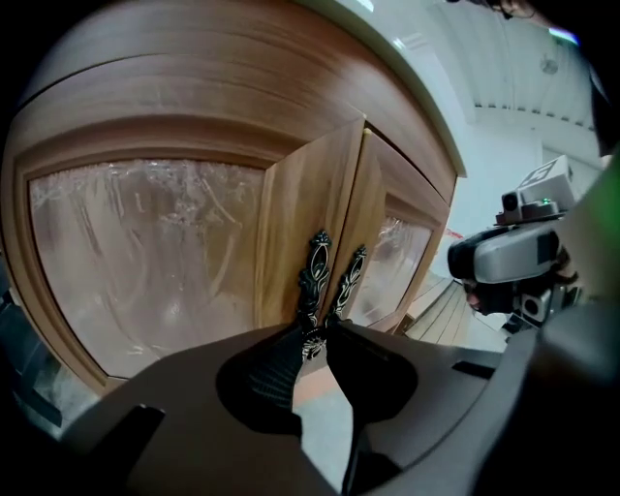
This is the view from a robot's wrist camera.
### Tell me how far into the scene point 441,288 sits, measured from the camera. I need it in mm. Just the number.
1043

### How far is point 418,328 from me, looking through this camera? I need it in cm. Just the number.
68.8

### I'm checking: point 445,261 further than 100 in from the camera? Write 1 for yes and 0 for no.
0

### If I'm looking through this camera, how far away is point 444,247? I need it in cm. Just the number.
132.6

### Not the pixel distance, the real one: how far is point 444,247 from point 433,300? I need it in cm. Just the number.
89.9

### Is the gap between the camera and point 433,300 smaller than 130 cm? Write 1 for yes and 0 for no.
1

